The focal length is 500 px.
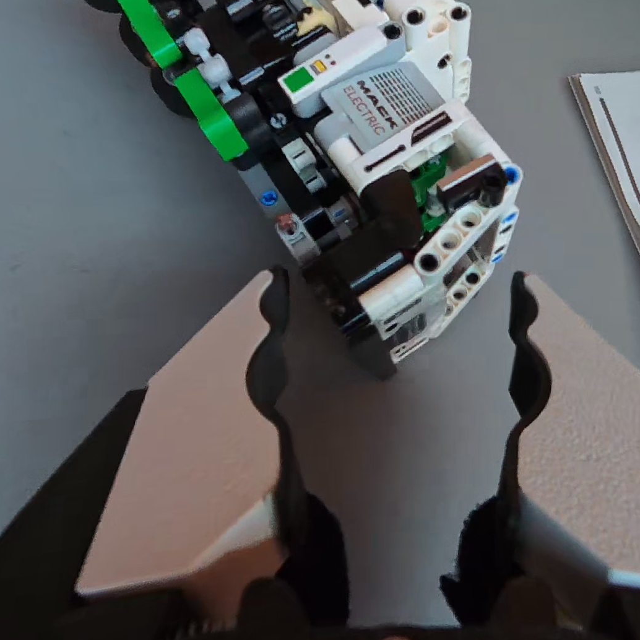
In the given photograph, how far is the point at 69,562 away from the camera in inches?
2.74

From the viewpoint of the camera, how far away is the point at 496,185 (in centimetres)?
12.0

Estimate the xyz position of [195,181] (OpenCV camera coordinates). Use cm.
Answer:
(-5.1, -6.3, 23.8)

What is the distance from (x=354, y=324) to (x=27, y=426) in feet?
0.443

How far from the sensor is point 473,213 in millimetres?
125

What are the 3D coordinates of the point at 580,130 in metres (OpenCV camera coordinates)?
(0.133, -0.095, 0.230)

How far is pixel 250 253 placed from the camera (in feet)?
0.720

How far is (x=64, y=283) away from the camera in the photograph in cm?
22.2

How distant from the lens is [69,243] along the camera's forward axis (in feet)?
0.755

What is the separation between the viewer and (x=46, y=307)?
21.9 cm

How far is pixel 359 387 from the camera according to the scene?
7.47 inches

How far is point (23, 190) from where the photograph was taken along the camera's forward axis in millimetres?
244

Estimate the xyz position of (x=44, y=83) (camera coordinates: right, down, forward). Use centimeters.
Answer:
(-12.7, -11.4, 27.1)
